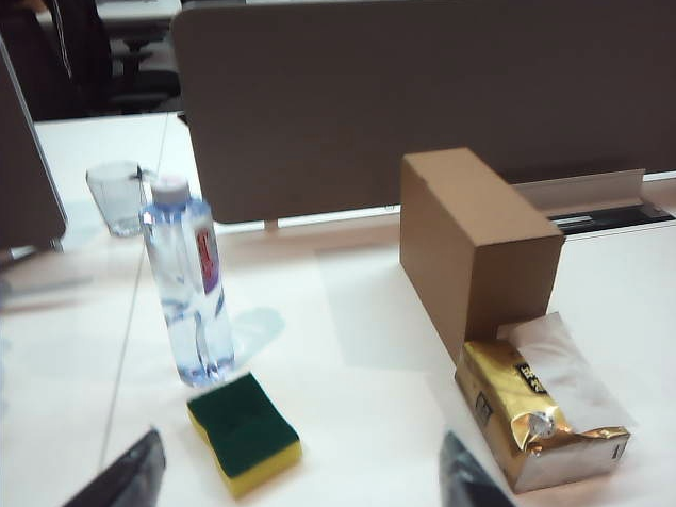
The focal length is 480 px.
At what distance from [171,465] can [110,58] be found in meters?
2.923

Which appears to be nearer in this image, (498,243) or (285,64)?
(498,243)

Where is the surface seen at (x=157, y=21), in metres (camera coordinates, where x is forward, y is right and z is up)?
(3.046, -1.124, 1.440)

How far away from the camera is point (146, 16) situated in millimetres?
3021

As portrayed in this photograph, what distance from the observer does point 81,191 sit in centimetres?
95.6

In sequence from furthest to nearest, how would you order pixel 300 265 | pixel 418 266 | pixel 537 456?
pixel 300 265 > pixel 418 266 > pixel 537 456

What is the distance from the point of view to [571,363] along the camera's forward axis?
1.534ft

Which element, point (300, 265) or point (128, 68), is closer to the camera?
point (300, 265)

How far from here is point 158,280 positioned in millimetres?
463

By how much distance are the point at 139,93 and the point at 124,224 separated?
2.053 m

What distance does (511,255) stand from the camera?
45.8cm

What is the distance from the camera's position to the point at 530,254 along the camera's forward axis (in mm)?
461

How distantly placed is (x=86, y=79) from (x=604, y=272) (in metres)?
2.753

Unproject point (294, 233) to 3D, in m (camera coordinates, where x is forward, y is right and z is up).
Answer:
(0.810, -0.073, 0.033)

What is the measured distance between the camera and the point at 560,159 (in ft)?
2.845

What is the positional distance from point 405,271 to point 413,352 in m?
0.166

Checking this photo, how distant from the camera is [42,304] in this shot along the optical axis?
25.91 inches

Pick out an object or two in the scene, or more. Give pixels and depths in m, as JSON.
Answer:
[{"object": "sponge", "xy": [243, 430], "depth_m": 0.448}]
